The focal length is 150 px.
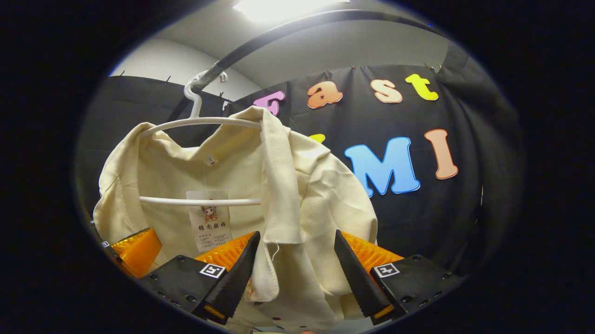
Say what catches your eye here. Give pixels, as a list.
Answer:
- rail [260, 41]

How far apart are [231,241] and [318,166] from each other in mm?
115

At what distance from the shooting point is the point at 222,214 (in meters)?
0.159

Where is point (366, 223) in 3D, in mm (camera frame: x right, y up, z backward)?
(70, -63, -136)

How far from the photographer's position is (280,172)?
10.9 cm

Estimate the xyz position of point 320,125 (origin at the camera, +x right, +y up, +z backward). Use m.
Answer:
(0.123, 0.289, -0.802)

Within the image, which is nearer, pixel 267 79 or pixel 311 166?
pixel 311 166

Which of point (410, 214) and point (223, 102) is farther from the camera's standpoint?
point (223, 102)

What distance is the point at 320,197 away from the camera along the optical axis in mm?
134

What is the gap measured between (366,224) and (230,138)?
179 mm

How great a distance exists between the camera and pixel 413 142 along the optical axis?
0.572 metres

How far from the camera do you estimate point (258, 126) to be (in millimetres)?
139

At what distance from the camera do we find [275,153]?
0.379 feet

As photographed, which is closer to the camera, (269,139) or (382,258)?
(382,258)

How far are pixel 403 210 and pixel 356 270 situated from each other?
68.4 cm

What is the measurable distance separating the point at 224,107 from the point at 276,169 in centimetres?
142.9

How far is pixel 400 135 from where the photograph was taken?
0.608 metres

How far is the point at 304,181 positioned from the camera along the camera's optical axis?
13.4 centimetres
